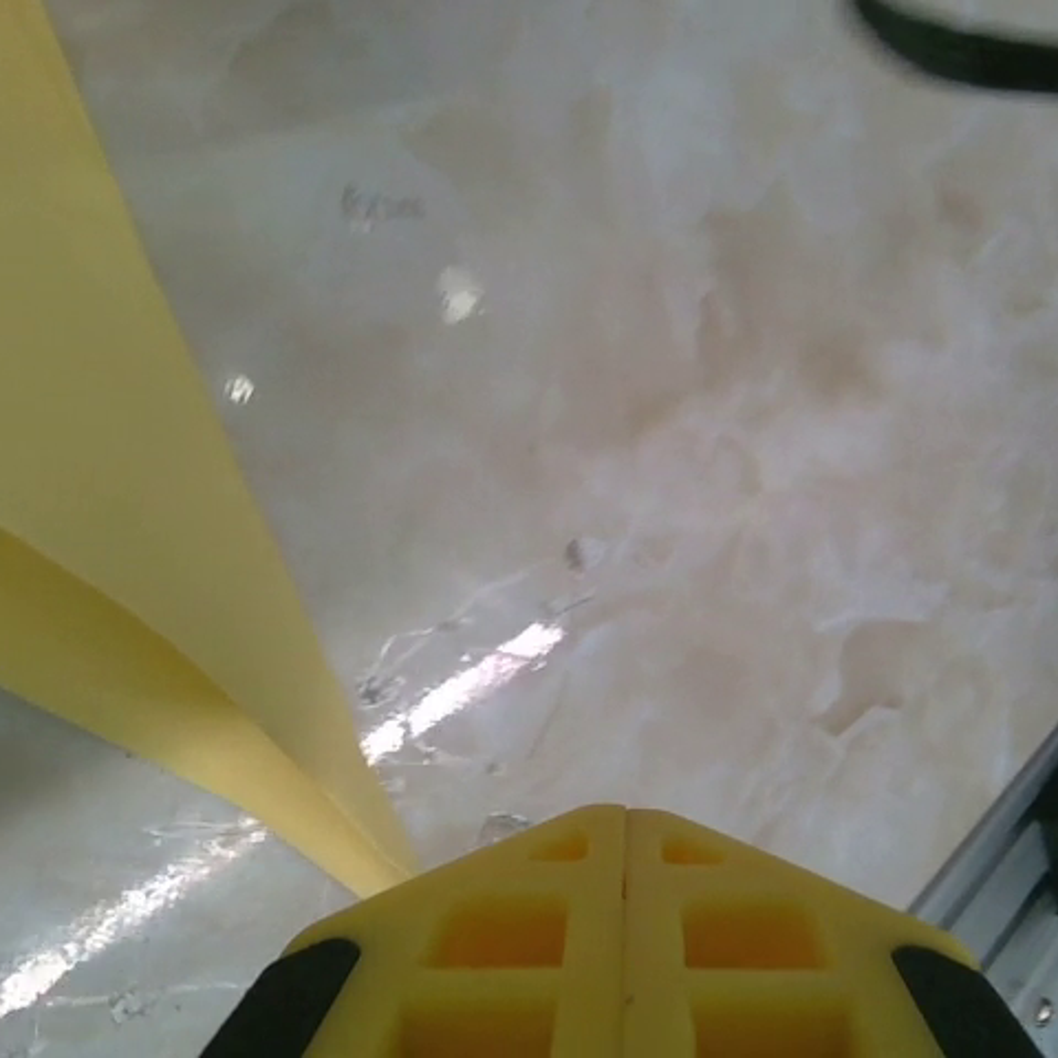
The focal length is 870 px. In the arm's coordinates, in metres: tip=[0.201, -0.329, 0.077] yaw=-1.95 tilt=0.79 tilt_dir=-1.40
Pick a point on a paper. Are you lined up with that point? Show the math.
Paper: at (109, 574)
Where the gripper would land if lowered vertically: (367, 720)
Gap right in the image ≈ -0.038 m
Gap up in the image ≈ 0.027 m
Image right, in the arm's axes = (cos(yaw), sin(yaw)) = (cos(-1.95), sin(-1.95)) = (-0.370, -0.929)
Image up, in the arm's axes = (-sin(yaw), cos(yaw)) = (0.929, -0.370)
Move = gap right × image right + gap up × image up = -0.038 × (-0.370, -0.929) + 0.027 × (0.929, -0.370) = (0.039, 0.025) m
Target = tip + move = (0.201, -0.329) + (0.039, 0.025) = (0.240, -0.304) m
Length of the move = √(0.039² + 0.025²) = 0.046 m
Lined up (within 0.02 m)? 0.046 ≥ 0.02, so no
